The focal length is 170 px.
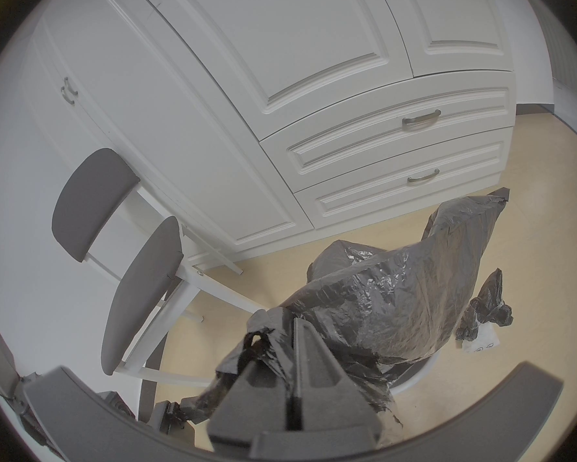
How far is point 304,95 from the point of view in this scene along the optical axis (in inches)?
11.92

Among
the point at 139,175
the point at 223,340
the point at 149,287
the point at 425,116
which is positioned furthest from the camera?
the point at 223,340

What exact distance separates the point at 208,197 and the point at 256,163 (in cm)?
21.8

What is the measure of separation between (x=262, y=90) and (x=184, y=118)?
0.207m

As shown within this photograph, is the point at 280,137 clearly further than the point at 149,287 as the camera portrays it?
Yes

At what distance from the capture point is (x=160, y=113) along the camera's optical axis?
31.1cm

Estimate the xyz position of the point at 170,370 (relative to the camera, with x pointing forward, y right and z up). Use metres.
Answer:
(0.611, -0.635, -0.740)

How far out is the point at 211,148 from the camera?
40.0 cm

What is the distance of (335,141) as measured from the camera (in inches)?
14.82

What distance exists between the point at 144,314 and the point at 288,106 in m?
0.506

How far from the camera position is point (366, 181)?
457 mm

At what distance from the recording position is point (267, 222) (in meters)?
0.613

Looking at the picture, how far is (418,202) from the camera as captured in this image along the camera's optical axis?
49.6 cm

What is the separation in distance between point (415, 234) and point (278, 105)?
0.561 meters

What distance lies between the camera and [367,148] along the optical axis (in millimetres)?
381

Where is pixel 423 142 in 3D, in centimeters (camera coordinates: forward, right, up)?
(33.9, 35.5, 23.5)

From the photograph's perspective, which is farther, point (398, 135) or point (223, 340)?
point (223, 340)

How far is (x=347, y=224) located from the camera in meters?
0.607

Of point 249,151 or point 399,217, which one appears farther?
point 399,217

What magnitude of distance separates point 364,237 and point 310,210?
9.05 inches

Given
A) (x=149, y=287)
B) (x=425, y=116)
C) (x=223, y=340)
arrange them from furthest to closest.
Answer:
(x=223, y=340) → (x=425, y=116) → (x=149, y=287)

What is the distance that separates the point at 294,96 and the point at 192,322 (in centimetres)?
103.7

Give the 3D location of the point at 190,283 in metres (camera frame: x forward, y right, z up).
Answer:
(0.291, -0.191, -0.102)
